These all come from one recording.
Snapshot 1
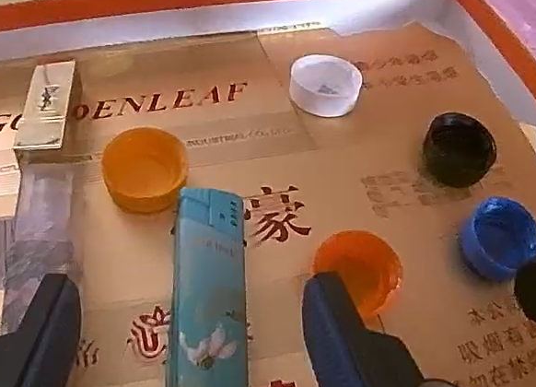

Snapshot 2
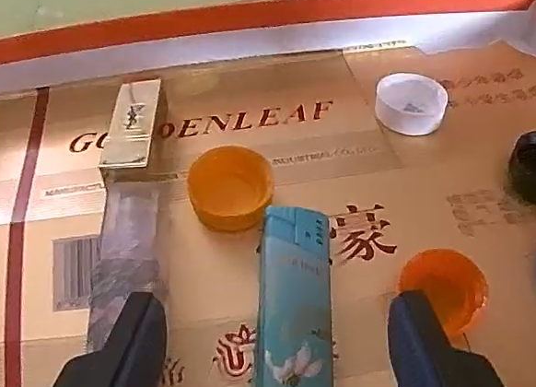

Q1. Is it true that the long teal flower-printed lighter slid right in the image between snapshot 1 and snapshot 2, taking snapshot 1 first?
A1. Yes

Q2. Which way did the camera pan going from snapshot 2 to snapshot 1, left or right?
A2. Right

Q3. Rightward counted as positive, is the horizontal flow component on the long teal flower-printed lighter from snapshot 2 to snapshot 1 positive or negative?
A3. Negative

